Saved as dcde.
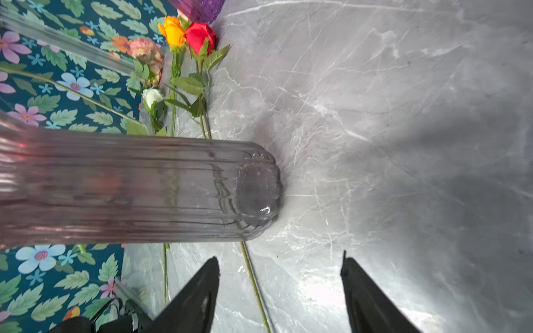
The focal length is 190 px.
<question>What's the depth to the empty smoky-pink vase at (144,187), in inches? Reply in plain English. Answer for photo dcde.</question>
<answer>I'd say 4.8 in.</answer>
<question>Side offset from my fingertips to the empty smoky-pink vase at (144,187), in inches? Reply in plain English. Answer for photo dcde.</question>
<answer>That's 3.4 in left.</answer>
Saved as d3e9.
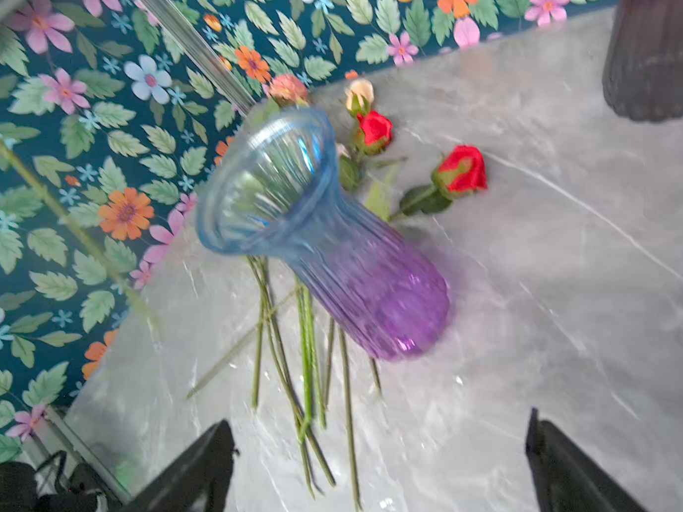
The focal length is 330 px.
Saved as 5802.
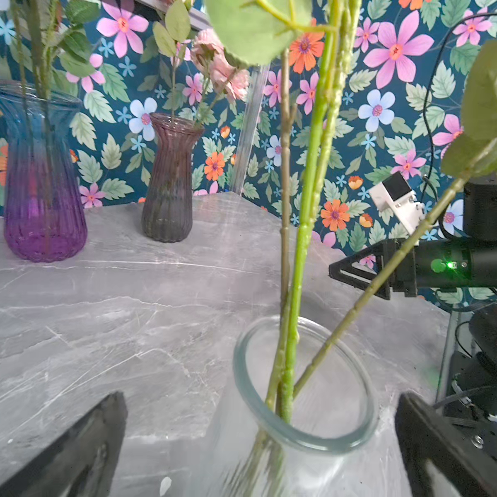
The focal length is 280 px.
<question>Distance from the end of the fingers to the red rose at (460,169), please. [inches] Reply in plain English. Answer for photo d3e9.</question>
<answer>Estimated at 12.2 in.</answer>
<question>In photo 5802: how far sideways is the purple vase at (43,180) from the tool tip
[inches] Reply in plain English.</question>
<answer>I'd say 11.8 in left.</answer>
